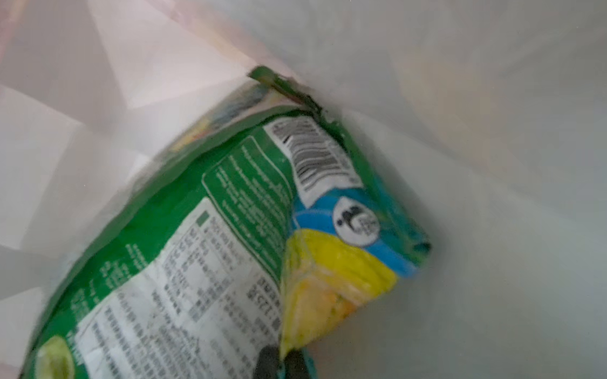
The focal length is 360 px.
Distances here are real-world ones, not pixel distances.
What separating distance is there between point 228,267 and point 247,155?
3.2cm

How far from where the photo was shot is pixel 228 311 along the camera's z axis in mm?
104

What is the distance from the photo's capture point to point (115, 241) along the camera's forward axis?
0.395 ft

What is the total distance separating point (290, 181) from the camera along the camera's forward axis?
0.109 m

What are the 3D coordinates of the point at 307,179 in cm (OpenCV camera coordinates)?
(0.1, -0.3, 10.7)

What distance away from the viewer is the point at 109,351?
10.6cm

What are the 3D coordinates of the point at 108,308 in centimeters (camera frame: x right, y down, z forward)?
(-6.0, 3.4, 11.1)

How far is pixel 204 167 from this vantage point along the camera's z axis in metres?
0.115

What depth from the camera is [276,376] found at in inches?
3.31

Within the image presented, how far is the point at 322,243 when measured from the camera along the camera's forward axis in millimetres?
98

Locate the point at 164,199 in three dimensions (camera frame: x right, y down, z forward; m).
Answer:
(-0.046, 0.003, 0.117)

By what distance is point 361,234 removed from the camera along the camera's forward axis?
9.9 centimetres

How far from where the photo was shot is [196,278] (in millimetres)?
107
